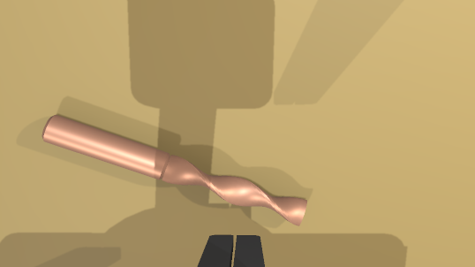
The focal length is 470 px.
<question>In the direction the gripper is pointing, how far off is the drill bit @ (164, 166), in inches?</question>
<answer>1.1 in</answer>
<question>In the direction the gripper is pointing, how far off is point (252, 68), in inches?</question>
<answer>1.5 in</answer>
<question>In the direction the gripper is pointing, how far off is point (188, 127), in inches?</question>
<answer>1.5 in</answer>
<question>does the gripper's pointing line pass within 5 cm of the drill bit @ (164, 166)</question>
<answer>yes</answer>
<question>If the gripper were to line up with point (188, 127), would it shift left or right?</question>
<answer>left</answer>
